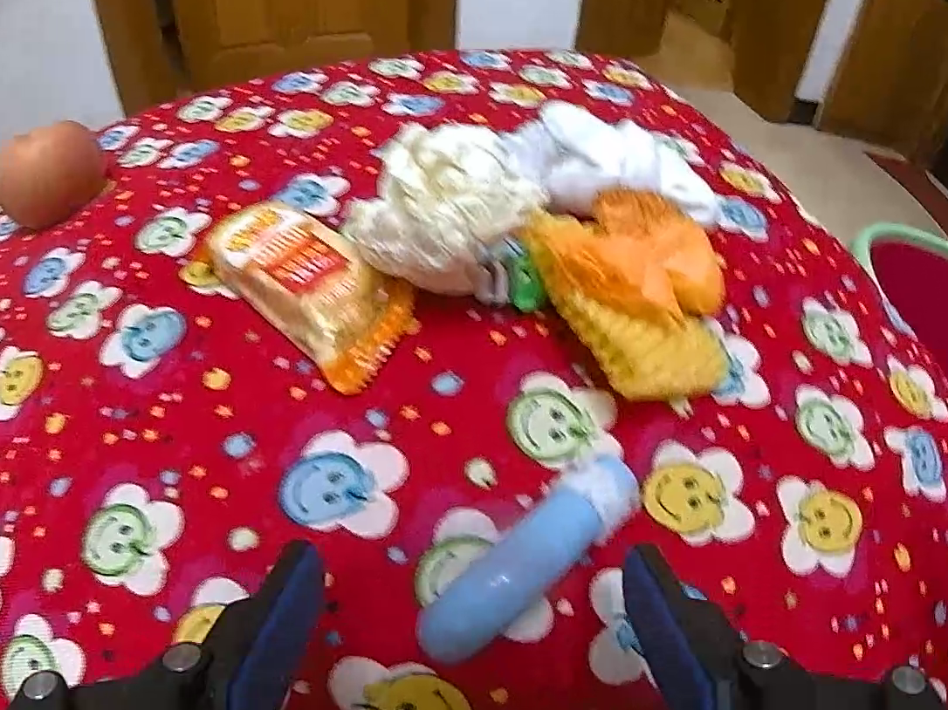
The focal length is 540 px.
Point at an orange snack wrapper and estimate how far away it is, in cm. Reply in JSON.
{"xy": [312, 287], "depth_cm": 17.7}
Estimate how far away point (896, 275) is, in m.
0.35
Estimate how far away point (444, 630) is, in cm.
11.9
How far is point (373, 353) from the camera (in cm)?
17.8
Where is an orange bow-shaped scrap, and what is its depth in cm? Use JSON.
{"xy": [652, 252], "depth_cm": 17.4}
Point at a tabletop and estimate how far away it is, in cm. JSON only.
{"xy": [76, 444], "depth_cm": 15.8}
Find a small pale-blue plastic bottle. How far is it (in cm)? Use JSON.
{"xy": [530, 562], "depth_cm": 12.3}
